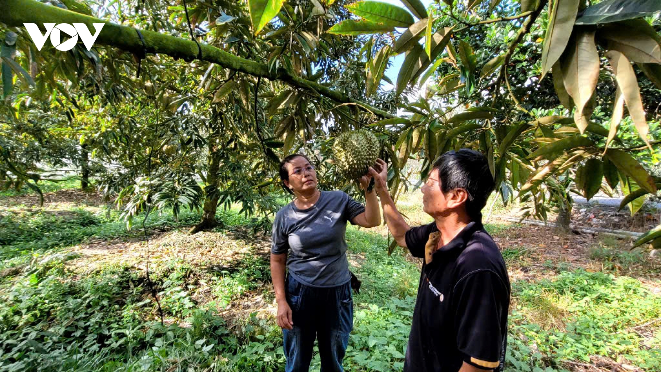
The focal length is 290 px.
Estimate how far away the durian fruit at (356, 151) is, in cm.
106.6
